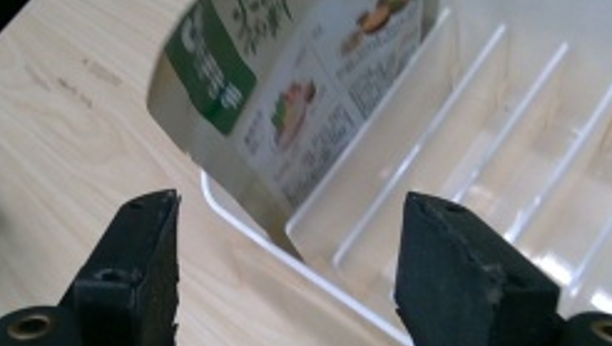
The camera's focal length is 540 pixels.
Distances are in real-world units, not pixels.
1. Length of the straight line joining the point at (459, 324) and the point at (516, 145)?
21.2 centimeters
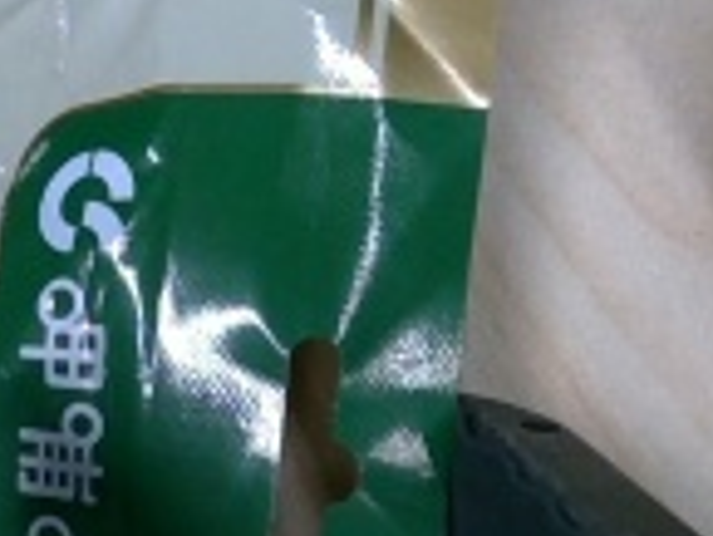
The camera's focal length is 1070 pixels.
2. Length of the straight line joining the point at (302, 518) and the point at (558, 523)?
3.4 centimeters
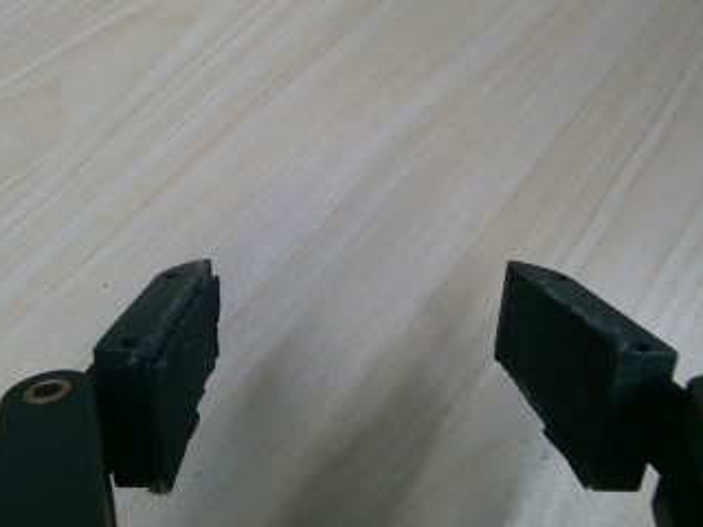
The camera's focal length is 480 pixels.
3. Length of the straight line joining the point at (464, 73) and the point at (438, 60)?
1.1 centimeters
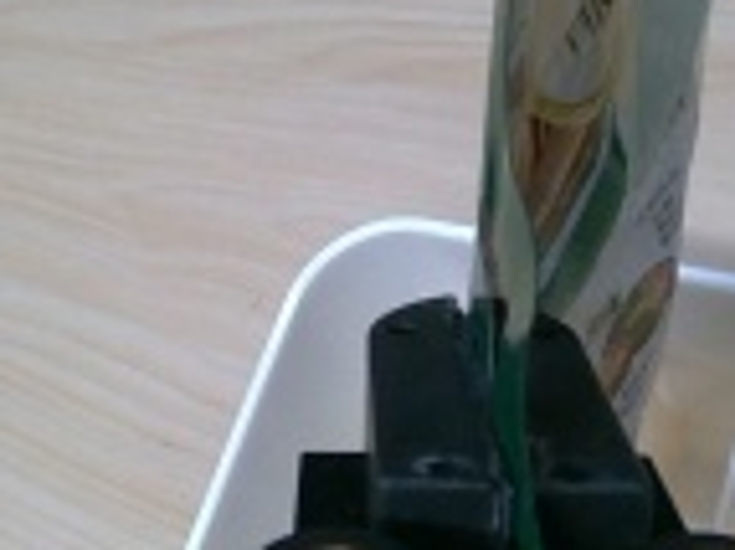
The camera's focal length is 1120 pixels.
4. Length of the straight line joining the point at (172, 172) and the point at (300, 203)?
5.6 centimeters
